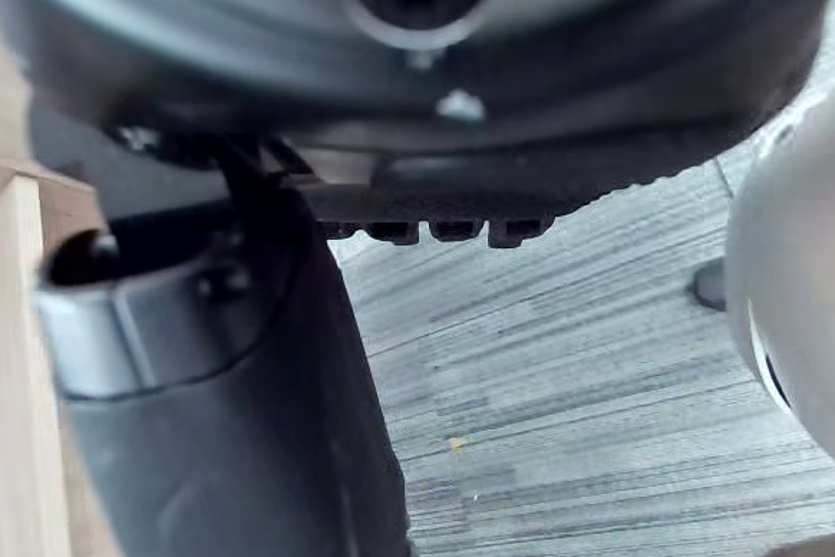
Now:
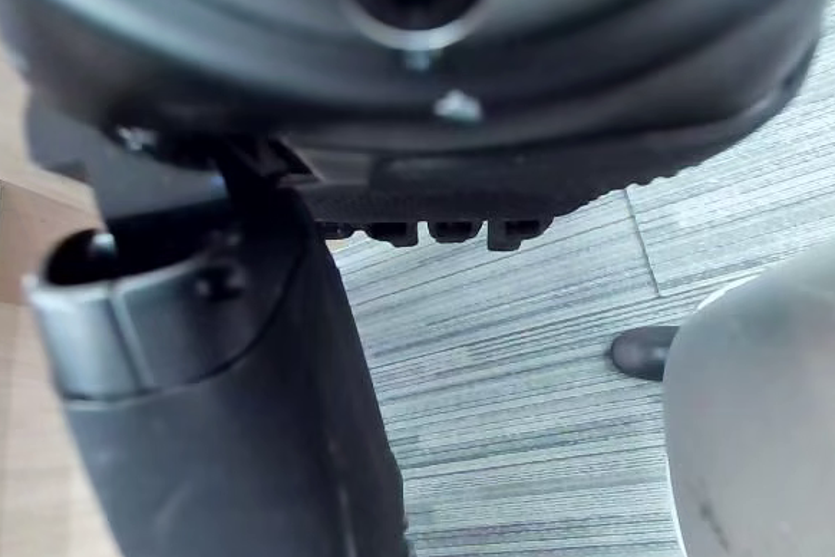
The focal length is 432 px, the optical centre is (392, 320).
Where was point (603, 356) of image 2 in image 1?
[684, 292]
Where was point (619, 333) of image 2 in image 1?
[700, 265]
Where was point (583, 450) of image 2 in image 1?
[671, 392]
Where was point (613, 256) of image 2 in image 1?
[685, 183]
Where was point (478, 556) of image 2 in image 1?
[567, 511]
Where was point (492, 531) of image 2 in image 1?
[579, 485]
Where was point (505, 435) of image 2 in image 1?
[583, 387]
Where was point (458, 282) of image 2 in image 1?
hidden
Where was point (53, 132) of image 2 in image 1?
on the gripper
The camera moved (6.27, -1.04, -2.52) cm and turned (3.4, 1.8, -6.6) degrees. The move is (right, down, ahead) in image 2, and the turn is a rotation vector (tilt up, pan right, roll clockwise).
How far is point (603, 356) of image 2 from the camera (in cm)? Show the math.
Same point in image 1: (684, 292)
Lens distortion: small
Corrected for the turn = (684, 292) rotated by (-3.4, -1.8, 6.6) degrees = (665, 350)
Disparity in x = 665 - 603 = 62 px
Pixels from centre = 665 - 392 = 273 px
Depth = (focal length * move right - pixels from centre * move ahead) / disparity = (432 * 6.27 - 273 * (-2.52)) / 62 = (2708.64 - (-687.96)) / 62 = 3396.6 / 62 = 54.8 cm
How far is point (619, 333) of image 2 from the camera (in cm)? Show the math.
Same point in image 1: (700, 265)
Lens distortion: small
Corrected for the turn = (700, 265) rotated by (-3.4, -1.8, 6.6) degrees = (682, 326)
Disparity in x = 682 - 619 = 63 px
Pixels from centre = 682 - 392 = 290 px
Depth = (focal length * move right - pixels from centre * move ahead) / disparity = (432 * 6.27 - 290 * (-2.52)) / 63 = (2708.64 - (-730.8)) / 63 = 3439.44 / 63 = 54.6 cm
